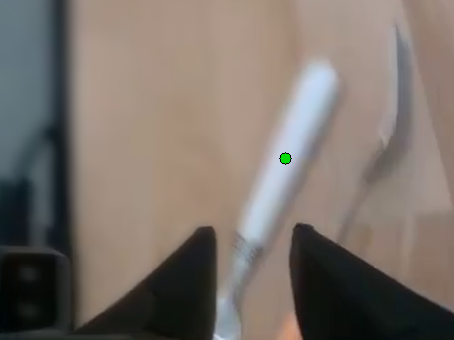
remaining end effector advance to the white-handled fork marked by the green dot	9 centimetres
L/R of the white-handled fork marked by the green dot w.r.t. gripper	Right
